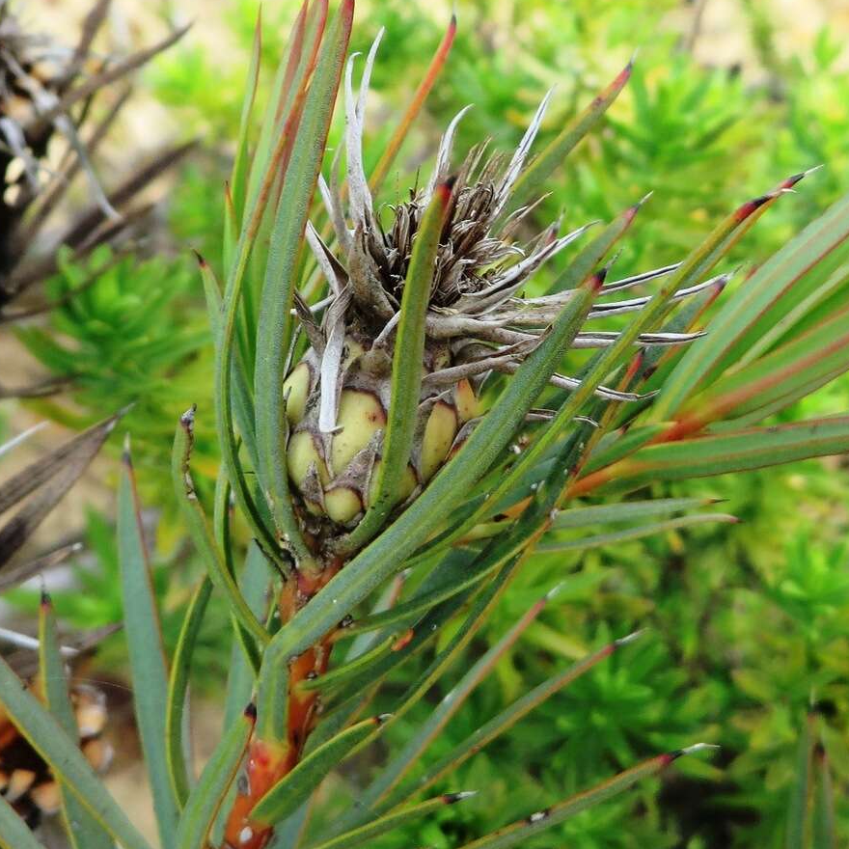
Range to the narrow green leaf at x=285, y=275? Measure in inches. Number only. 4.2
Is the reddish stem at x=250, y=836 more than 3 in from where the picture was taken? Yep.
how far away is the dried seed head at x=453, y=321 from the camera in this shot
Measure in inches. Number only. 4.5
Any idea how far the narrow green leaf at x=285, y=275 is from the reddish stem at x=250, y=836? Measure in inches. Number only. 2.5
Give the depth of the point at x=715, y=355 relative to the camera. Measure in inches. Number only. 4.8
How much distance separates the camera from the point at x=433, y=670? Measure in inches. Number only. 5.0
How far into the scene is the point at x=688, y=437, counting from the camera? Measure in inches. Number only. 5.0
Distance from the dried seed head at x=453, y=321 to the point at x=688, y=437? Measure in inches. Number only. 1.1
